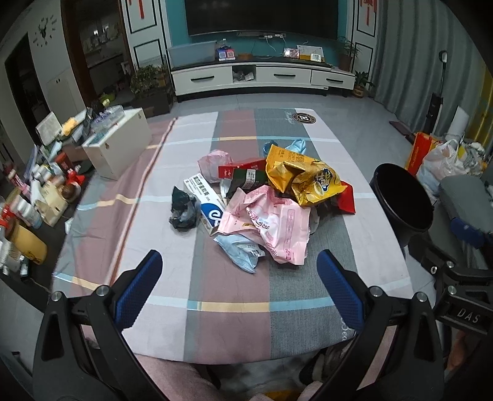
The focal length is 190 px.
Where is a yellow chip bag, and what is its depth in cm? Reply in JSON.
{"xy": [311, 182], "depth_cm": 26.6}
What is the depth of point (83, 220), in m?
0.352
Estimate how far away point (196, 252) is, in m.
0.306
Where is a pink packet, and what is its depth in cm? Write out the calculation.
Pixel: (277, 228)
Edges: (260, 244), (284, 198)
Span in pixels = sqrt((284 - 260)**2 + (244 - 198)**2) = 52 px
Real span ~ 7.4 cm
Distance = focal length * real span / span in pixels = 190 * 7.4 / 52 = 27.0 cm
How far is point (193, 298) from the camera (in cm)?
25.6
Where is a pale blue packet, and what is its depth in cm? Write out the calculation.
Pixel: (240, 250)
Edges: (215, 236), (257, 261)
Span in pixels = sqrt((257 - 215)**2 + (261 - 236)**2) = 49 px
Real span ~ 7.6 cm
Distance = focal length * real span / span in pixels = 190 * 7.6 / 49 = 29.5 cm
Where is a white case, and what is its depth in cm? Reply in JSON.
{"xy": [114, 148], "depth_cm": 39.4}
